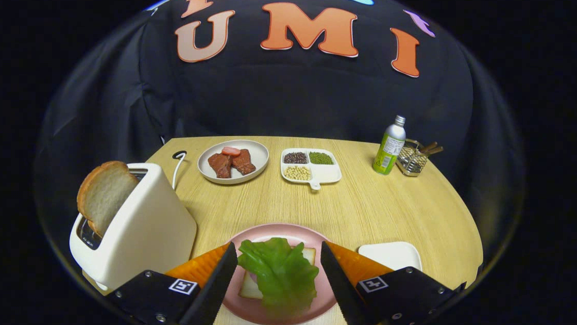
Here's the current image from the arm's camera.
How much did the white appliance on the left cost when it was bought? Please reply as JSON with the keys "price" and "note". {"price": null, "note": "The photo can't show what it cost."}
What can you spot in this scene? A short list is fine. Toaster with bread, plates, food, a divided dish, a bottle, lettuce, wall letters, gripper
What distance separates the table at (372,211) from pixel (214,58) in centimeters? Format: JSON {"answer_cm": 81.5}
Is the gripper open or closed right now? The gripper is partly open, with its two fingers apart around the green leaf.
Report the depth value at the table at (372,211). (Unit: centimeters) Format: JSON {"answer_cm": 32.7}
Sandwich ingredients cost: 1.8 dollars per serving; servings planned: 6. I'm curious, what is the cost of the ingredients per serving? The ingredients cost 1.8 dollars per serving.
